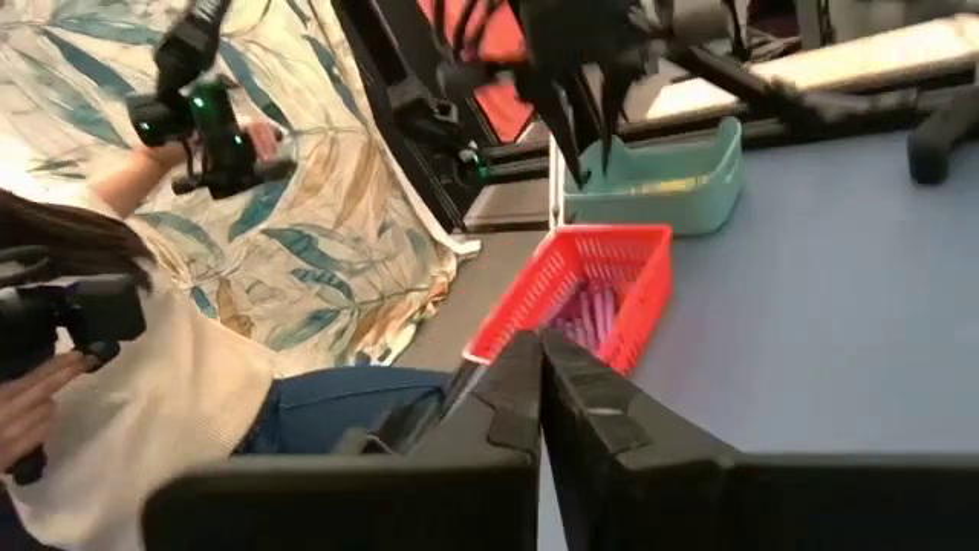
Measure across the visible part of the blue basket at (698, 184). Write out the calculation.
Physical size ≈ 15.2 cm
Edges: (565, 203), (743, 171)
Apparent size = √((743 - 565)² + (203 - 171)²) = 181 px
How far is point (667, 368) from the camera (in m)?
0.345
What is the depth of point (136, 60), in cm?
129.7
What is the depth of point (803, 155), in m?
0.437
